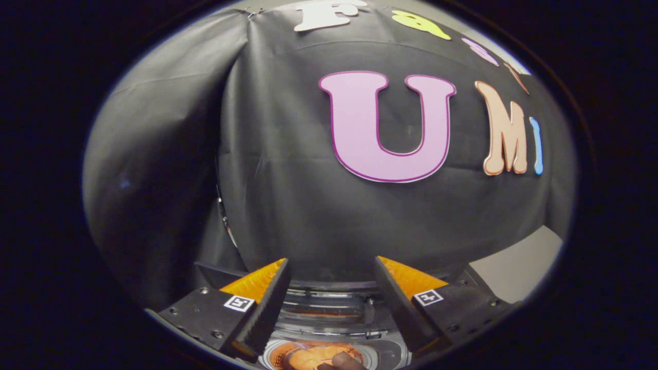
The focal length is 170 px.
**Say the depth of the washing machine at (329, 313).
Options: 15 centimeters | 29 centimeters**
15 centimeters

**how far is the spot at (311, 182) from the washing machine at (329, 313) in real life
Options: 31 centimeters | 18 centimeters | 90 centimeters | 52 centimeters**
31 centimeters

**At what distance from the camera does the spot at (311, 182) appear?
Options: 38 centimeters | 21 centimeters | 12 centimeters | 69 centimeters**
38 centimeters

**For this image, determine the depth of the spot at (399, 298).
Options: 4 centimeters | 2 centimeters | 7 centimeters**
7 centimeters

**How far is it from the spot at (437, 121) over to the spot at (214, 246)?
Options: 19 centimeters | 34 centimeters | 62 centimeters**
62 centimeters

